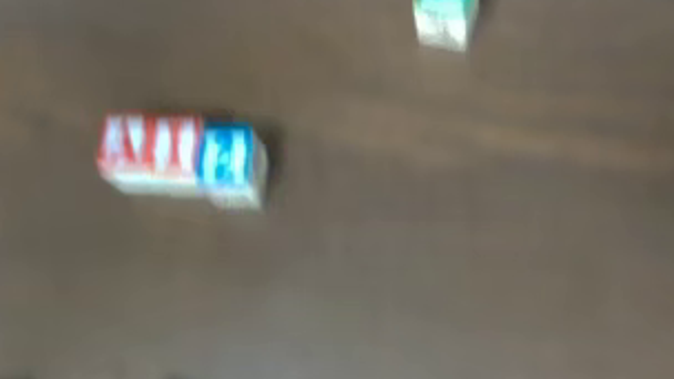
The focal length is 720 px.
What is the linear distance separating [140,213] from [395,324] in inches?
6.44

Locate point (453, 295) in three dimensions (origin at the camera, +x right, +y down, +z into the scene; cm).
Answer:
(6.0, 5.5, 36.6)

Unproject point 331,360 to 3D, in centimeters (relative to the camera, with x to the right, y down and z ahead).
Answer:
(-0.3, 8.9, 36.7)

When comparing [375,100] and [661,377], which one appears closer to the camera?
[661,377]

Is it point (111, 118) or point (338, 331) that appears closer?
point (338, 331)

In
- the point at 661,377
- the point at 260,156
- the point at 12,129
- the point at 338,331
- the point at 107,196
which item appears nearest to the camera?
the point at 661,377

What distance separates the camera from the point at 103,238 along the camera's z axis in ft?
1.38

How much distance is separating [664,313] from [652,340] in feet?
0.05

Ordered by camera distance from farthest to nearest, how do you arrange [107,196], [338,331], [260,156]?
[107,196]
[260,156]
[338,331]

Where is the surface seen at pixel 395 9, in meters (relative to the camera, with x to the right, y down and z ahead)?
(0.035, -0.105, 0.437)

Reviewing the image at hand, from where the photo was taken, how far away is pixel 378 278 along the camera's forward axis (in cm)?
37.8

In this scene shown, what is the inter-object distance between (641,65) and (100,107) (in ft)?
1.04

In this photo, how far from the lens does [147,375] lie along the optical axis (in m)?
0.38

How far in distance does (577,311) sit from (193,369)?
0.661 ft

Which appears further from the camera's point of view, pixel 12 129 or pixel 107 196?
pixel 12 129

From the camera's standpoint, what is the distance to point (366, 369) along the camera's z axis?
362 millimetres

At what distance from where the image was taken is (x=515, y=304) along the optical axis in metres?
0.36

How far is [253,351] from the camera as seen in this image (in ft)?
1.24

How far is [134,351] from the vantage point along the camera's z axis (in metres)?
0.39

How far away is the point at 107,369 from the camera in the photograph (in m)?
0.39

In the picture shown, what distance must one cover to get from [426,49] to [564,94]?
0.269 ft

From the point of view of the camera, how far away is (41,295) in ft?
1.36

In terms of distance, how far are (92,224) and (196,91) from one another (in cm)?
10.1
